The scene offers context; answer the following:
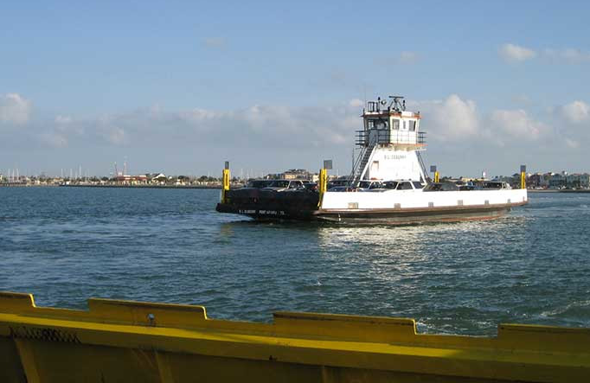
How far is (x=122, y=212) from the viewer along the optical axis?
2261 inches

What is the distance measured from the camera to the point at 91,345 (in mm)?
6048

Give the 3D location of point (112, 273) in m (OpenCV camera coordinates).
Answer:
(-5.62, 2.52, 20.23)

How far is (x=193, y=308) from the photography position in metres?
5.98

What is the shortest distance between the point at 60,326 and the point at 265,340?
6.43 feet

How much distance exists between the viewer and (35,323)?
20.1 feet

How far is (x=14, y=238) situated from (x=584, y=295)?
2591cm

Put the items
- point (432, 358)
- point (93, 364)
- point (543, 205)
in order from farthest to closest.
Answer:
point (543, 205) > point (93, 364) > point (432, 358)

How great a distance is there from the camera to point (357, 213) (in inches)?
1447

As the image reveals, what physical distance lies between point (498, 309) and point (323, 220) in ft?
72.3

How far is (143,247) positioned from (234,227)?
10095mm

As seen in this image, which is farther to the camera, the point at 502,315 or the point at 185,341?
the point at 502,315

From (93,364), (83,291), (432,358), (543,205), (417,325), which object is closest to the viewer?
(432,358)

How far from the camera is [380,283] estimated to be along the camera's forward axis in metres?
18.2

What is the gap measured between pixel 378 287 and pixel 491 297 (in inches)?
117

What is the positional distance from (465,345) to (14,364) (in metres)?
4.20

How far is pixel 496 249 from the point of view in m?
26.8

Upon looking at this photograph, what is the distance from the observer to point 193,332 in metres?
5.82

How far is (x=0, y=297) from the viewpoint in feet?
21.6

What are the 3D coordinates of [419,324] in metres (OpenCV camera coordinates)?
(2.40, 2.58, 12.82)

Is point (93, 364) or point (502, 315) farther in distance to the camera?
point (502, 315)

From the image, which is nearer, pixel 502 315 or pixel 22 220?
pixel 502 315

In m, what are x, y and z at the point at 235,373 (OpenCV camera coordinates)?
(-0.51, 1.58, 5.71)
